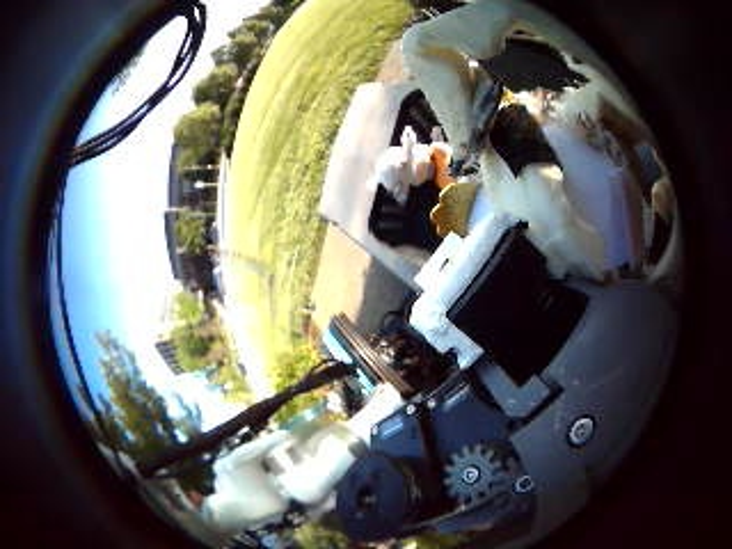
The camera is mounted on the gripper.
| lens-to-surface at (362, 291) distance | 57 inches |
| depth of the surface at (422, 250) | 16 inches |
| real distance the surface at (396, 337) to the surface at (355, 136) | 27 inches |
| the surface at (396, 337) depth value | 18 inches |
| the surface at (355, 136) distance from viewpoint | 21 inches |
